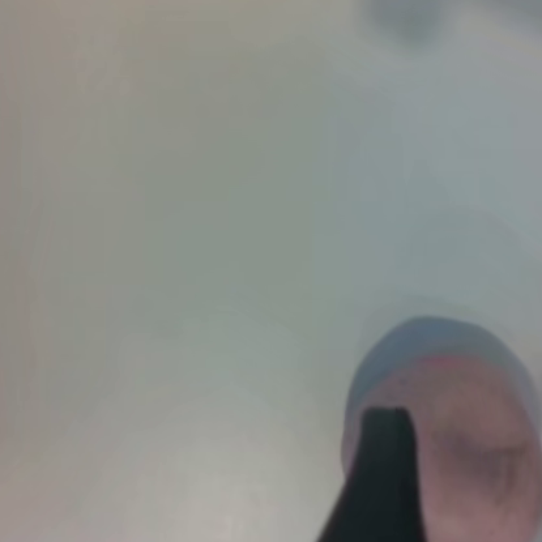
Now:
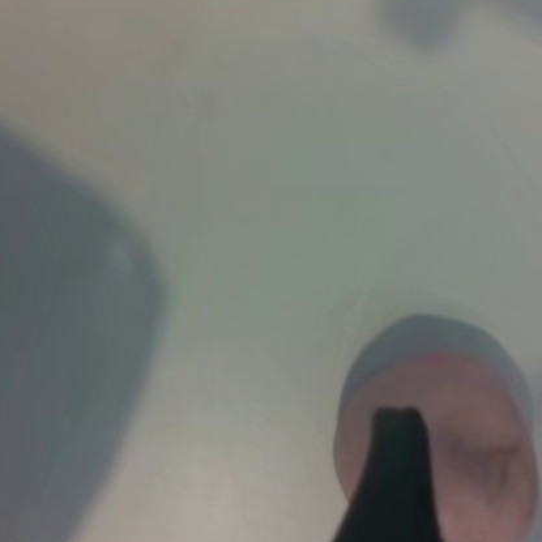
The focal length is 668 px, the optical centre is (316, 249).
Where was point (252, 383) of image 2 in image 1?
[258, 389]
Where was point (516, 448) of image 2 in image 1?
[523, 448]
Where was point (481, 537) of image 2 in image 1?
[489, 538]
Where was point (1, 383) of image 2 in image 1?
[12, 396]
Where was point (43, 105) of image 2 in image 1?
[45, 121]
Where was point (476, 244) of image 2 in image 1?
[477, 245]
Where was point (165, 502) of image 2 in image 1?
[176, 509]
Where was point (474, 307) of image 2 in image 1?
[477, 308]
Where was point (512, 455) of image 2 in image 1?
[519, 455]
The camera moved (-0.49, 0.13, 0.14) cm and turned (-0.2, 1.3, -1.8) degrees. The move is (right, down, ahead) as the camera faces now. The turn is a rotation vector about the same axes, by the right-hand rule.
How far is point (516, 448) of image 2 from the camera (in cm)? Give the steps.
Match in image 1: (523, 448)
Lens distortion: small
Without the rotation = (523, 448) rotated by (0.2, -1.3, 1.8) degrees = (500, 450)
Parallax in x = 500 − 516 = -16 px
Pixels from centre = 500 − 316 = 184 px
Depth = (focal length × move right − pixels from centre × move ahead) ÷ parallax = (668 × (-0.49) − 184 × 0.14) ÷ (-16) = (-327.32 − 25.76) ÷ (-16) = -353.08 ÷ (-16) = 22.1 cm
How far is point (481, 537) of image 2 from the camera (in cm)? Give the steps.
Match in image 1: (489, 538)
Lens distortion: small
Without the rotation = (489, 538) rotated by (0.2, -1.3, 1.8) degrees = (464, 539)
Parallax in x = 464 − 481 = -17 px
Pixels from centre = 464 − 316 = 148 px
Depth = (focal length × move right − pixels from centre × move ahead) ÷ parallax = (668 × (-0.49) − 148 × 0.14) ÷ (-17) = (-327.32 − 20.72) ÷ (-17) = -348.04 ÷ (-17) = 20.5 cm
